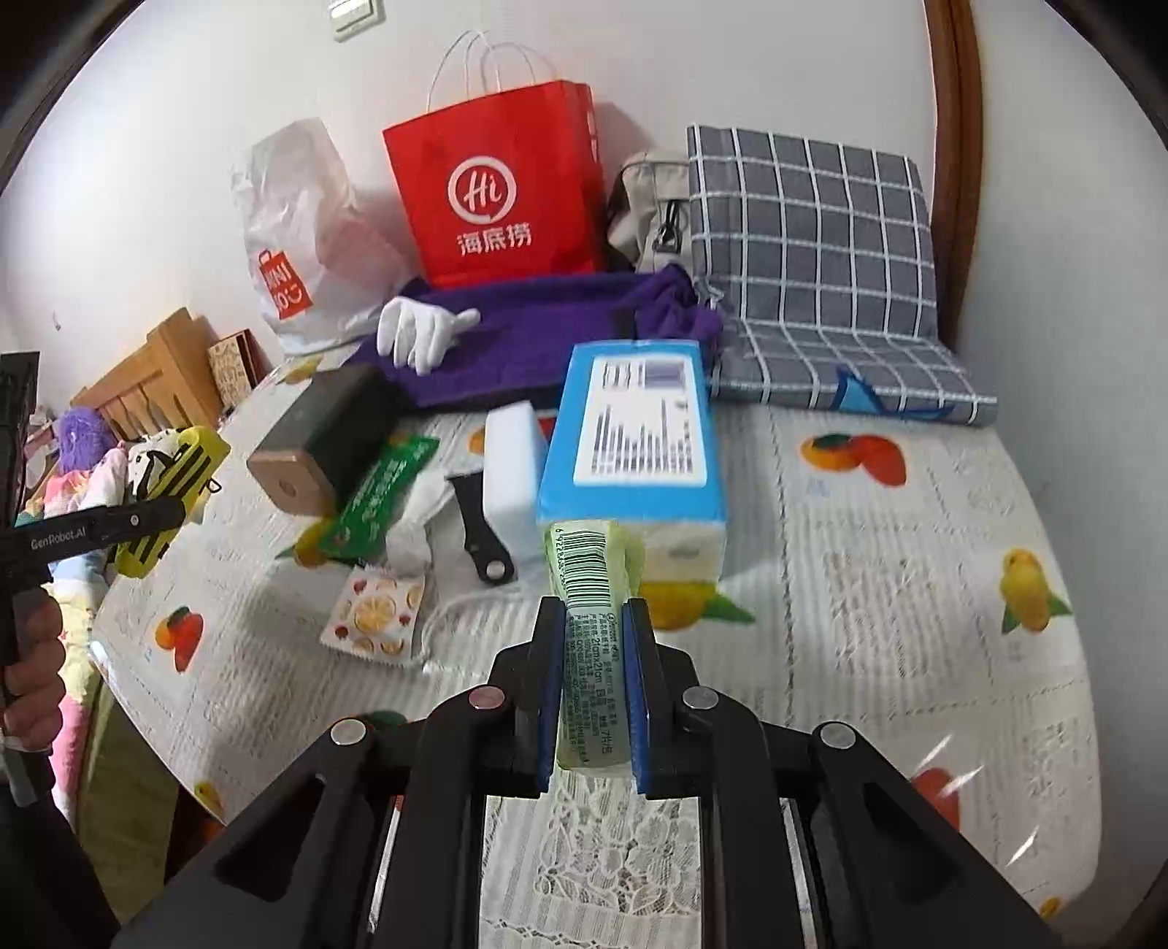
Prompt: If something moved straight from the lens to each object at the same pace, which trip, to the white sponge or the white glove, would be quicker?
Response: the white sponge

Prompt: In 'the white sponge is ___ the camera than the green tissue packet near (x=591, y=621)', which phrase, closer to or farther from, would make the sentence right?
Response: farther from

Prompt: In a coordinate system for this image where y increases upward, would the fruit-print packet near (x=375, y=614) get a lower y value than the white glove?
Response: yes

Prompt: If the camera panned right, would the checked cushion near (x=810, y=249)'s distance from the centre of the view grow?
Response: no

Prompt: If the robot turns its camera a little to the left, does the fruit-print packet near (x=375, y=614) move toward the middle of the view?
Response: yes

